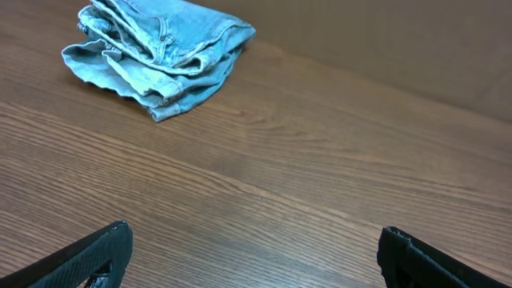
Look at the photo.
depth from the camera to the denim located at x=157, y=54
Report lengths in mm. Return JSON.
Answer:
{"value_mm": 367}
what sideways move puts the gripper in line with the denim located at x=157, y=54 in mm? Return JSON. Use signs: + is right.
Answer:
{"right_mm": -142}
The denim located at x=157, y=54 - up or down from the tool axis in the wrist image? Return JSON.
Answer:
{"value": "up"}
